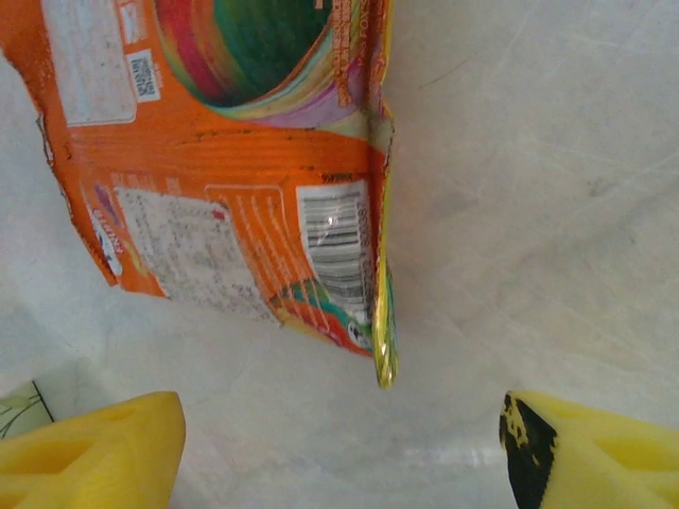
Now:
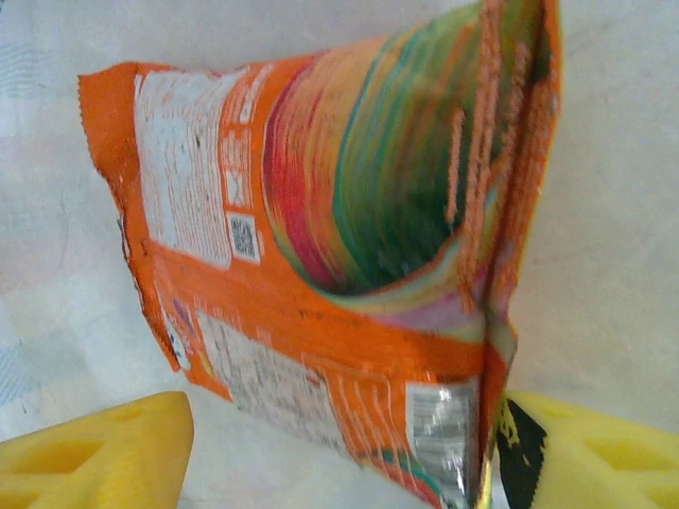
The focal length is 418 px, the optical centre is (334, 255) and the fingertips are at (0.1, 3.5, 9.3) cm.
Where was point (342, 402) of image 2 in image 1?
[245, 230]
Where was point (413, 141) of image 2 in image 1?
out of view
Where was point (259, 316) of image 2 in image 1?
[166, 161]
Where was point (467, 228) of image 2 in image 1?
[336, 17]
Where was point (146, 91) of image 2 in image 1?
out of view
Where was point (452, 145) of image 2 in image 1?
out of view
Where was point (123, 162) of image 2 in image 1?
[35, 49]
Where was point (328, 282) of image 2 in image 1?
[218, 95]
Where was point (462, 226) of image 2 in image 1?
[331, 15]
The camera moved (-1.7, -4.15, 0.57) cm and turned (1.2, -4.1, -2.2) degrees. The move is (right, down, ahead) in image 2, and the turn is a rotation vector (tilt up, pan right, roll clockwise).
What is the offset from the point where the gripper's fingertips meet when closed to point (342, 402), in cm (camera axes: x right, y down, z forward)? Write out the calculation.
Match in image 1: (245, 230)
Lens distortion: small
Without the rotation = (245, 230) rotated by (-1.2, 4.1, 2.2) degrees = (277, 236)
Disparity in y = 236 − 402 = -166 px
Pixels from centre = 236 − 255 = -19 px
Depth = (focal length × move down − pixels from centre × move ahead) / disparity = (418 × (-4.15) − (-19) × 0.57) / (-166) = (-1734.7 − (-10.83)) / (-166) = -1723.87 / (-166) = 10.4 cm
Right of the camera = (x − centre x) × depth / focal length = (342 − 334) × 10.4 / 418 = 0.2 cm
Down from the camera = (y − centre y) × depth / focal length = (402 − 255) × 10.4 / 418 = 3.7 cm
From the fingertips = (right, down, depth) − fingertips = (0.2, 3.7, 10.4) − (0.1, 3.5, 9.3) = (0.1, 0.2, 1.1) cm
Between the fingers? maybe
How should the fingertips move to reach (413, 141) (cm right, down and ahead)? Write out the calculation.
Match in image 1: out of view, so can't triangulate
Estimated depth ≈ 7.6 cm
Right of the camera = (x − centre x) × depth / focal length = (413 − 334) × 7.6 / 418 = 1.4 cm
Down from the camera = (y − centre y) × depth / focal length = (141 − 255) × 7.6 / 418 = -2.1 cm
From the fingertips = (right, down, depth) − fingertips = (1.4, -2.1, 7.6) − (0.1, 3.5, 9.3) = (1.3, -5.6, -1.7) cm
Between the fingers? no
